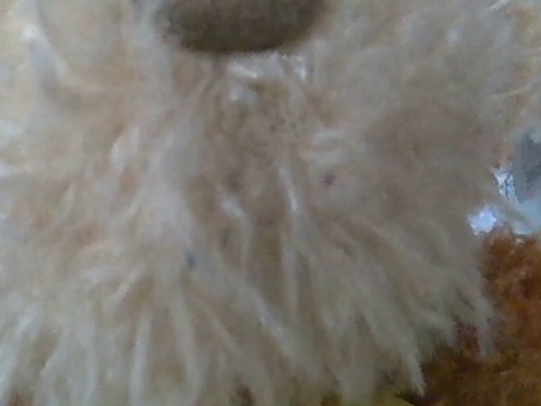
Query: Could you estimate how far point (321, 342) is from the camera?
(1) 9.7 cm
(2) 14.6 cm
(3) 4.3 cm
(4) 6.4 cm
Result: 4
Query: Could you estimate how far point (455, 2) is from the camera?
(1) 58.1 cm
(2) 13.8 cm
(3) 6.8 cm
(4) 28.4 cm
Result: 3
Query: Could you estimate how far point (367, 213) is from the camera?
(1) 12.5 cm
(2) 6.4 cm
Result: 2
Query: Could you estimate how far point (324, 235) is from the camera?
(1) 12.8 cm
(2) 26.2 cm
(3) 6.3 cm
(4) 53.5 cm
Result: 3
